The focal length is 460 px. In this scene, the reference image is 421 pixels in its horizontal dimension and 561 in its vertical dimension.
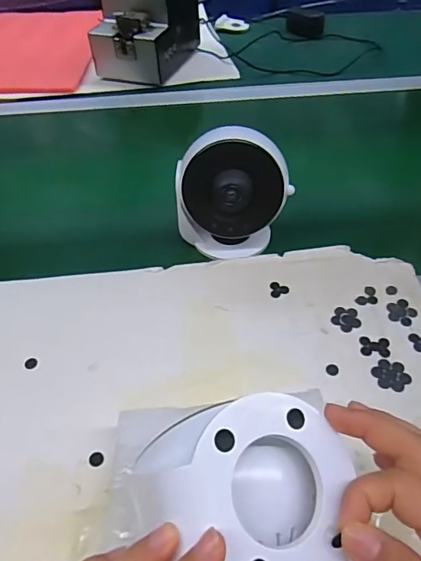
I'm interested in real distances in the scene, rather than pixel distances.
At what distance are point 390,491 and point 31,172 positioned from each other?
4.053 ft

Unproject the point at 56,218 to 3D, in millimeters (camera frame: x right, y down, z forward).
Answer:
(-449, -181, 1329)

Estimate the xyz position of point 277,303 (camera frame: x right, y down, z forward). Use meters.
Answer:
(0.064, 0.022, 0.438)

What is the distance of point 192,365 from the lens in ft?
1.30

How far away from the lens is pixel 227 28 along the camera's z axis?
95.7 cm

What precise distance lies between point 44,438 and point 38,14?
3.415 ft

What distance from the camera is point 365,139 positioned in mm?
1244

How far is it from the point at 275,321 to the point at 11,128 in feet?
3.35

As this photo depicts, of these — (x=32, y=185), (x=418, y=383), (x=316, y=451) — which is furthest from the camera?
(x=32, y=185)

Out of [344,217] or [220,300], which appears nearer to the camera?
[220,300]

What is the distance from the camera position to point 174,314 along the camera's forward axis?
429 millimetres

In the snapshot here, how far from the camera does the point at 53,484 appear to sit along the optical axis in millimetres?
333

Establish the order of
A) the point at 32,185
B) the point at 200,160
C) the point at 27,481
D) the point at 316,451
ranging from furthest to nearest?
the point at 32,185 > the point at 200,160 > the point at 27,481 > the point at 316,451

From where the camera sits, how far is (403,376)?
1.260 ft

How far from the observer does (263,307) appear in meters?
0.44

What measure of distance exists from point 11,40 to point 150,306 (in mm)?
847

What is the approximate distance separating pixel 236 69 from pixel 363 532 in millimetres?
791

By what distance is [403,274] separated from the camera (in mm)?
456

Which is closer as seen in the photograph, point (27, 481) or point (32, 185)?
point (27, 481)

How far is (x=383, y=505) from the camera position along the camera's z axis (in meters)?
0.21

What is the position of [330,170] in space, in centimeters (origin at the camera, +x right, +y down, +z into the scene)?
(35.9, -33.1, 136.1)

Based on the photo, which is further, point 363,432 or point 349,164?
point 349,164

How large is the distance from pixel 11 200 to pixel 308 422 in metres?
1.20
